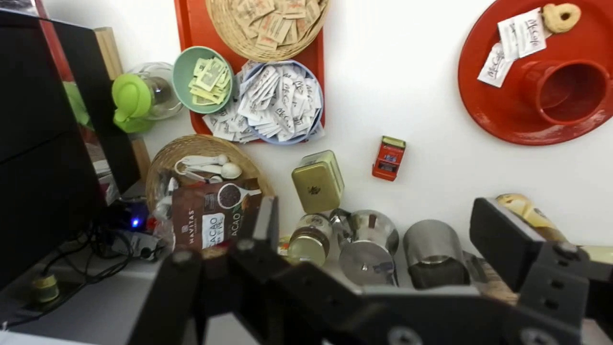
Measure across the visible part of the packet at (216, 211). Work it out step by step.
True size ≈ 11.6 cm
Edges: (214, 183), (220, 243)
Size in pixels = √((220 - 214)² + (243 - 183)²) = 60 px
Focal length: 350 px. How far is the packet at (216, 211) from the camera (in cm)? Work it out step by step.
Depth = focal length × true size / size in pixels = 350 × 11.6 / 60 = 67.7 cm
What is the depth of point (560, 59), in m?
0.562
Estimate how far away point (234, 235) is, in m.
0.690
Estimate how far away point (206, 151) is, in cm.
70.5
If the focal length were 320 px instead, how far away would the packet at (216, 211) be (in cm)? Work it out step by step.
Depth = focal length × true size / size in pixels = 320 × 11.6 / 60 = 61.9 cm
